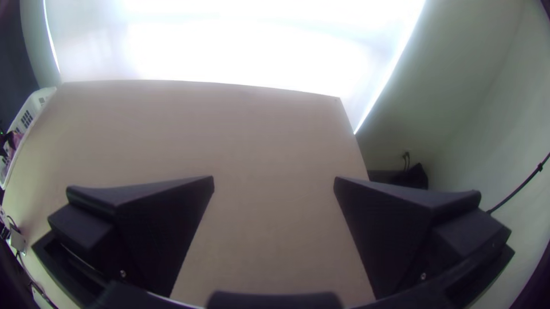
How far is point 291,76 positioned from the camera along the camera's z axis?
80.8 cm

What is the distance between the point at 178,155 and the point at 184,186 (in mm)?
359

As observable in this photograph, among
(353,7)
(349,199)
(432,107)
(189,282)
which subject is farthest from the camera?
(432,107)

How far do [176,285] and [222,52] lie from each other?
2.509ft

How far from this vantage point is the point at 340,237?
323 millimetres

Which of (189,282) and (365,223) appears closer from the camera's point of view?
(365,223)

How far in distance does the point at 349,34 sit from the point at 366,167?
3.389ft

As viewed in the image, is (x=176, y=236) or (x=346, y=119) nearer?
(x=176, y=236)

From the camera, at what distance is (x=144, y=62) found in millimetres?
734

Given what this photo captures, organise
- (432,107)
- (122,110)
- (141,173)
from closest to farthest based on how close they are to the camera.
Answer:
(141,173) < (122,110) < (432,107)

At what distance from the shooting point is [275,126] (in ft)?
1.612

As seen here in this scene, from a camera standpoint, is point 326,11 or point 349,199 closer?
point 349,199

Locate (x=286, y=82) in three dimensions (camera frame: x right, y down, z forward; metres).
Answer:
(0.048, -0.209, 0.829)

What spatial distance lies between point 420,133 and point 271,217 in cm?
121.6

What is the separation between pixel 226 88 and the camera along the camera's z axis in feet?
1.857

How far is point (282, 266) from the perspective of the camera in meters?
0.276

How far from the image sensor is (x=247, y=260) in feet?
0.903

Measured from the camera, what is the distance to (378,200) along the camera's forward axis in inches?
2.57

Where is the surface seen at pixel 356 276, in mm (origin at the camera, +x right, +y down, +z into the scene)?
(150, 270, 268)

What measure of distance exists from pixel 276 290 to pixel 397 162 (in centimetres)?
142.1

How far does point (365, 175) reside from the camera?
43.3cm

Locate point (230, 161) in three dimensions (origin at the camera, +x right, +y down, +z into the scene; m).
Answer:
(-0.096, 0.063, 0.404)

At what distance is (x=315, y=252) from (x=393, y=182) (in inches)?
54.68
